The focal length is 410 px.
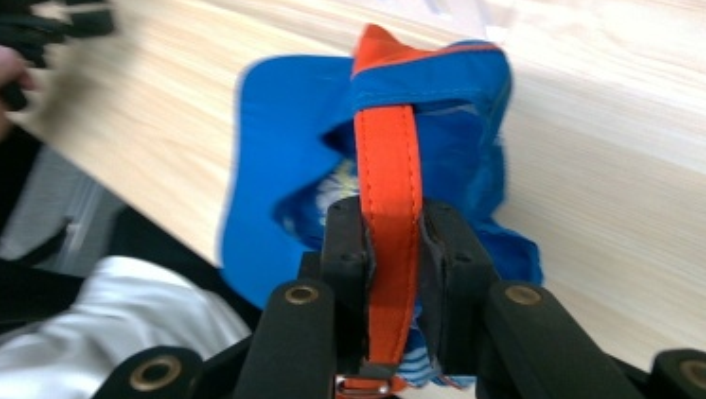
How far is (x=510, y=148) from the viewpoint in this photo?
0.244m

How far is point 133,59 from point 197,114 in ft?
0.354

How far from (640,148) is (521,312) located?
20.2cm

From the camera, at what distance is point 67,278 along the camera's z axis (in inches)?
21.68

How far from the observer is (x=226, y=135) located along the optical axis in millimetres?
338

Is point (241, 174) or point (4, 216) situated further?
point (4, 216)

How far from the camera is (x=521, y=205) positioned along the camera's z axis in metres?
0.238

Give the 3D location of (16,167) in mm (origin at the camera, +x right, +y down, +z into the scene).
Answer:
(-1115, -106, 1354)

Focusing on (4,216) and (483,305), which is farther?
(4,216)

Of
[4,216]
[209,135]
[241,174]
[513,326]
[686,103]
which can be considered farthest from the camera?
[4,216]

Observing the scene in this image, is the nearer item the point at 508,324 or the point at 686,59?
the point at 508,324

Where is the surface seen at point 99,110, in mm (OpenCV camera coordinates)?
(-252, -88, 408)

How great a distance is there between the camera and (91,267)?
1272mm

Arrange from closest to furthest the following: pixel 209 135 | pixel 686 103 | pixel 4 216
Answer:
1. pixel 686 103
2. pixel 209 135
3. pixel 4 216

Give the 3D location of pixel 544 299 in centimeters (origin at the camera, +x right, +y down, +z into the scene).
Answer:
(3.2, 1.7, 6.8)

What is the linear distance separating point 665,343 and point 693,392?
0.648 feet

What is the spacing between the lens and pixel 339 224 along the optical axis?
9.2 centimetres

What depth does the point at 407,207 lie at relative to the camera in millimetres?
100

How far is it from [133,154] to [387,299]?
0.357 metres

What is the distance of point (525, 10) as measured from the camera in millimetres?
248

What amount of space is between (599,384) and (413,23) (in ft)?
0.852

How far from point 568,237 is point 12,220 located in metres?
1.781

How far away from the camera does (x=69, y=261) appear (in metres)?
1.312
